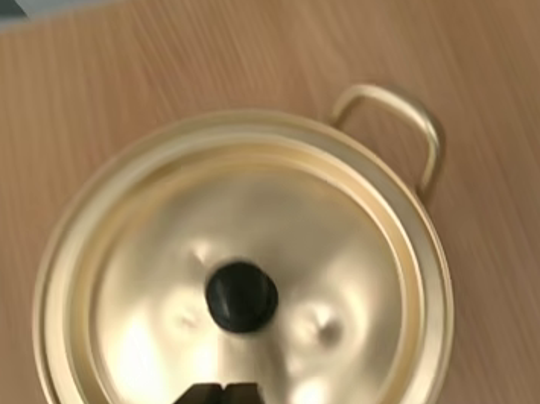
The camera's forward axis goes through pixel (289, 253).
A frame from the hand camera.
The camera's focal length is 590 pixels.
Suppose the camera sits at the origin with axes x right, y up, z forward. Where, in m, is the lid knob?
(-0.018, -0.014, 0.218)
